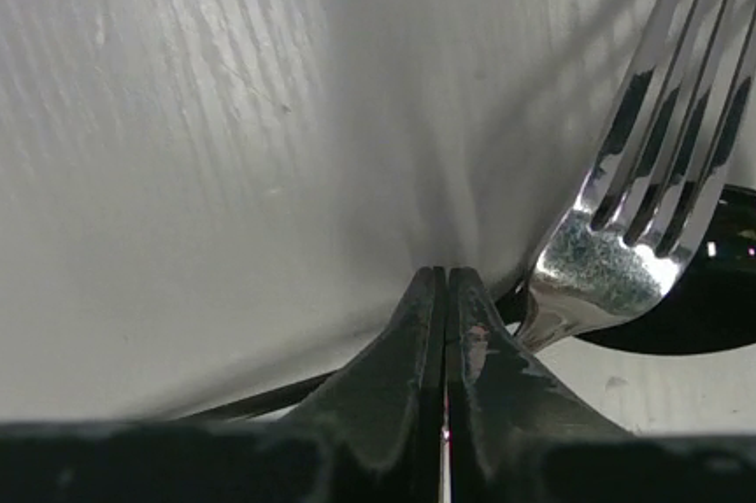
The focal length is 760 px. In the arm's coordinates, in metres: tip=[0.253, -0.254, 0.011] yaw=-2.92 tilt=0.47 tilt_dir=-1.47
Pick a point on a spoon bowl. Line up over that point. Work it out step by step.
Spoon bowl: at (748, 283)
Going straight down, the gripper lands at: (447, 277)
Error right in the image ≈ 0.054 m
Error up in the image ≈ 0.005 m
Image right, in the arm's axes = (cos(yaw), sin(yaw)) = (cos(-2.92), sin(-2.92)) = (-0.976, -0.220)
Image up, in the arm's axes = (-sin(yaw), cos(yaw)) = (0.220, -0.976)
Move = error right · image right + error up · image up = 0.054 · (-0.976, -0.220) + 0.005 · (0.220, -0.976) = (-0.052, -0.017) m
Goal = tip + move = (0.253, -0.254) + (-0.052, -0.017) = (0.201, -0.271) m
Length of the move = √((-0.052)² + (-0.017)²) = 0.055 m
Already lined up (within 0.02 m)? 0.055 ≥ 0.02, so no
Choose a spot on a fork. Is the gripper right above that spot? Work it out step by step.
Fork: at (660, 179)
Going straight down, the gripper lands at: (447, 277)
Error right in the image ≈ 0.038 m
Error up in the image ≈ 0.023 m
Image right, in the arm's axes = (cos(yaw), sin(yaw)) = (cos(-2.92), sin(-2.92)) = (-0.976, -0.220)
Image up, in the arm's axes = (-sin(yaw), cos(yaw)) = (0.220, -0.976)
Move = error right · image right + error up · image up = 0.038 · (-0.976, -0.220) + 0.023 · (0.220, -0.976) = (-0.032, -0.031) m
Goal = tip + move = (0.253, -0.254) + (-0.032, -0.031) = (0.221, -0.285) m
Length of the move = √((-0.032)² + (-0.031)²) = 0.045 m
Lined up (within 0.02 m)? 0.045 ≥ 0.02, so no
